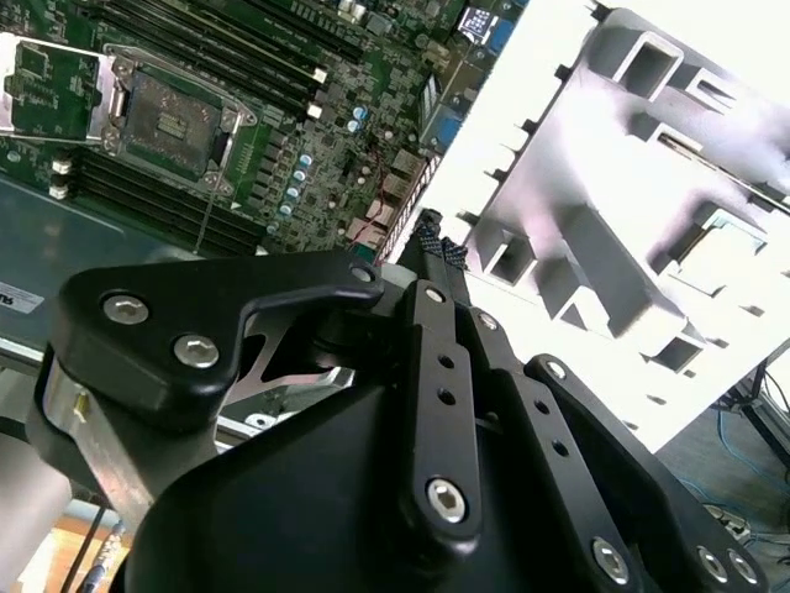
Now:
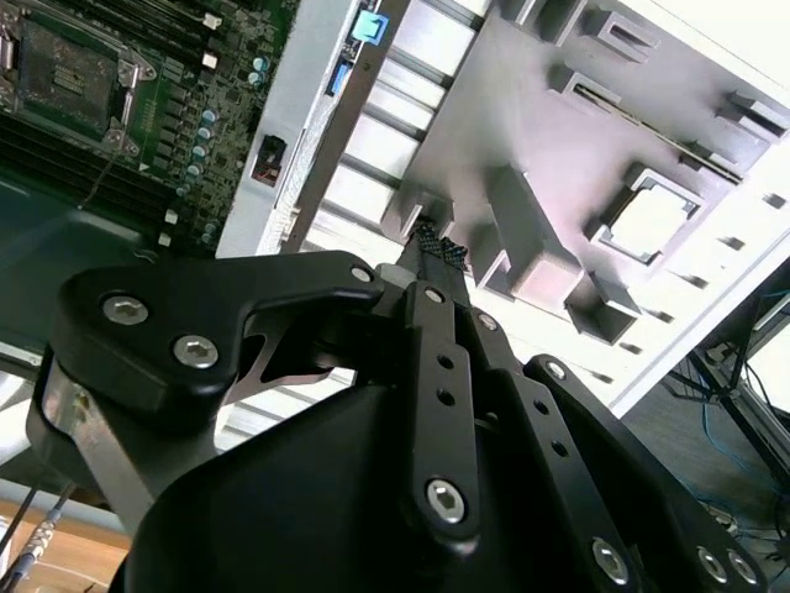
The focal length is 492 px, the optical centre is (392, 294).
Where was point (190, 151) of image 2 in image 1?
[283, 191]
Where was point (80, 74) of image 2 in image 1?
[184, 121]
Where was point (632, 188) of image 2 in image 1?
[703, 226]
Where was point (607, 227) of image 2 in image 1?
[677, 263]
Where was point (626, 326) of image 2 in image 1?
[692, 356]
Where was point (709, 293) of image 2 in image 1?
[764, 321]
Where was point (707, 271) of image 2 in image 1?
[764, 301]
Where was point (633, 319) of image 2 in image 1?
[699, 349]
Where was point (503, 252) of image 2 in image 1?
[582, 289]
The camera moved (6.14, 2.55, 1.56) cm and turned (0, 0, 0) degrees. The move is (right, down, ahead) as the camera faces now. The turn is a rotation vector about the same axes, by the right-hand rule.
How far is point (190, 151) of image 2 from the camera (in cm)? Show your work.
In image 1: (283, 191)
Lens distortion: small
Corrected for the turn = (283, 191) rotated by (0, 0, 0) degrees = (283, 191)
Shift in x = 283 - 190 = 93 px
Pixels from centre = 283 - 392 = -109 px
Depth = (focal length * move right - pixels from centre * move ahead) / shift = (492 * 6.14 - (-109) * 1.56) / 93 = (3020.88 - (-170.04)) / 93 = 3190.92 / 93 = 34.3 cm
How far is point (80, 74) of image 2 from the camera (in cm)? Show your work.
In image 1: (184, 121)
Lens distortion: small
Corrected for the turn = (184, 121) rotated by (0, 0, 0) degrees = (184, 121)
Shift in x = 184 - 80 = 104 px
Pixels from centre = 184 - 392 = -208 px
Depth = (focal length * move right - pixels from centre * move ahead) / shift = (492 * 6.14 - (-208) * 1.56) / 104 = (3020.88 - (-324.48)) / 104 = 3345.36 / 104 = 32.2 cm
